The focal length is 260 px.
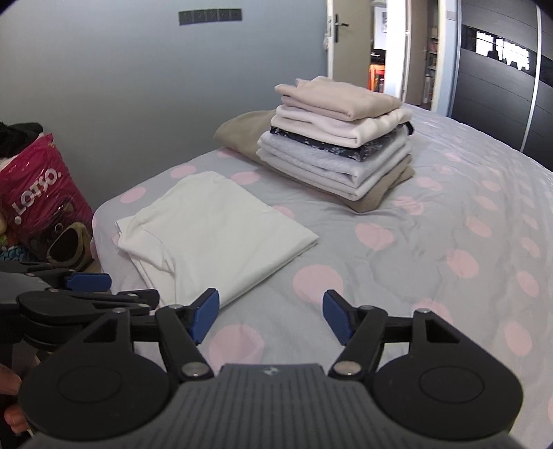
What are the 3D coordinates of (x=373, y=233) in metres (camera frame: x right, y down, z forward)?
(0.174, -0.002, 0.432)

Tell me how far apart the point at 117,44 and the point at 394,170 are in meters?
1.354

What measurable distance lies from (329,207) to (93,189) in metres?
1.287

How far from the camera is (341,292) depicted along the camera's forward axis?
13.70 inches

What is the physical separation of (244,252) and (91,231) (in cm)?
101.1

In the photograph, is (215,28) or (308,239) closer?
(308,239)

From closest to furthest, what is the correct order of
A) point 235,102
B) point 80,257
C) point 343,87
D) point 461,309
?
1. point 461,309
2. point 343,87
3. point 80,257
4. point 235,102

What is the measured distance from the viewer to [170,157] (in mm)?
1397

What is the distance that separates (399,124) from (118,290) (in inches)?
25.27

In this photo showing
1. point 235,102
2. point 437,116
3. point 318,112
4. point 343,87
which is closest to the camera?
point 318,112

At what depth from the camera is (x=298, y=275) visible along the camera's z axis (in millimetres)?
376

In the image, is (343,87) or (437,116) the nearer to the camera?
(343,87)

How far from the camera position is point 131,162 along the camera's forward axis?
1.238 meters

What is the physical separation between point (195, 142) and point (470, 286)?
59.98 inches

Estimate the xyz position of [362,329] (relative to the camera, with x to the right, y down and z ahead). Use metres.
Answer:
(0.029, 0.031, 0.077)

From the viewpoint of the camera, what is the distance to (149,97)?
1125 mm

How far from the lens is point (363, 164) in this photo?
42.8 centimetres

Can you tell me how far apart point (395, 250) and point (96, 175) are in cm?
140.6

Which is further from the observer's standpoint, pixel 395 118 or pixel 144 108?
pixel 144 108

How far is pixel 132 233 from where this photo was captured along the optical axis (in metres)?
0.433

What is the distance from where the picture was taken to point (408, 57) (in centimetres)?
253.3

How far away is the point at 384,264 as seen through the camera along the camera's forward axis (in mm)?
380

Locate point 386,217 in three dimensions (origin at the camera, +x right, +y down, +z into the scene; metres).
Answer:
(0.216, -0.032, 0.464)
